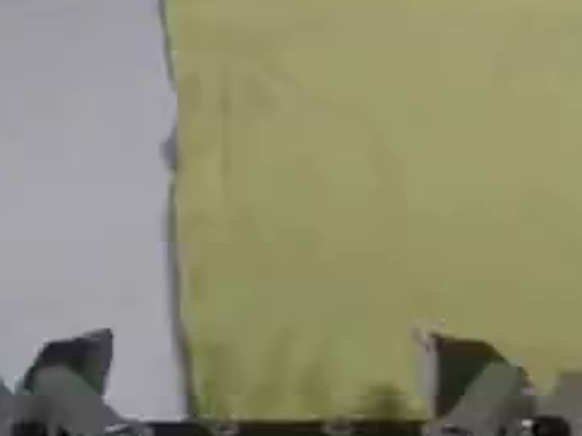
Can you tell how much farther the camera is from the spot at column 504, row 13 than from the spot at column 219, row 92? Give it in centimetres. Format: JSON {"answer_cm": 11.2}
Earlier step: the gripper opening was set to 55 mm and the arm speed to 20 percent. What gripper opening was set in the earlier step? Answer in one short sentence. The gripper opening was set to 55 mm.
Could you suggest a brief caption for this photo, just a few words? Gripper above yellowish-green fabric
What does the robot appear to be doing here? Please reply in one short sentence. It seems to be handling or getting ready to handle a piece of cloth on a flat surface.
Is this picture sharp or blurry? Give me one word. Blurry
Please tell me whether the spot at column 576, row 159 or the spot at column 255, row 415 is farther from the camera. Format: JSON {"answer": "spot at column 576, row 159"}
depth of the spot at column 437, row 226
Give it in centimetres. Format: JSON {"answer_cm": 32.6}
